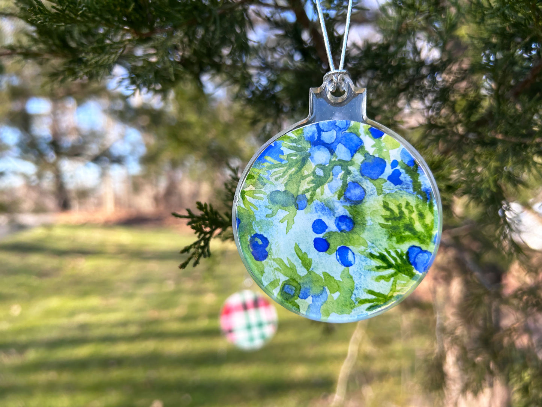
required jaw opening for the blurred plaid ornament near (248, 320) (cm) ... 6.6
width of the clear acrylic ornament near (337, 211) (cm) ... 8.3
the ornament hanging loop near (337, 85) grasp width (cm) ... 1.3
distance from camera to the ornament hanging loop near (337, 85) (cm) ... 20.2
